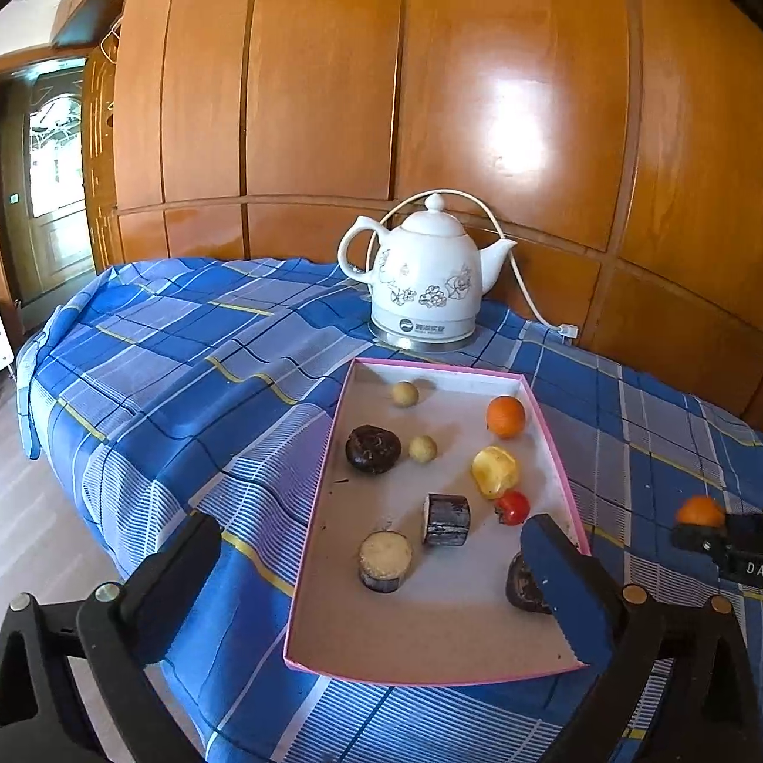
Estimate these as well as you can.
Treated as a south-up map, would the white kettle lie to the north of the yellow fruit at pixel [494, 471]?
no
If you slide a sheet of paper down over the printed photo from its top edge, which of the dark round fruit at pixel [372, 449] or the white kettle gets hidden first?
the white kettle
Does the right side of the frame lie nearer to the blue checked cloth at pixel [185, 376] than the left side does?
no
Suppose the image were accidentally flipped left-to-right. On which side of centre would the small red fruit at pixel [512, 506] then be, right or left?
left
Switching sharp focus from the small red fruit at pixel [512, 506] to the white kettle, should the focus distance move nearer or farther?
farther
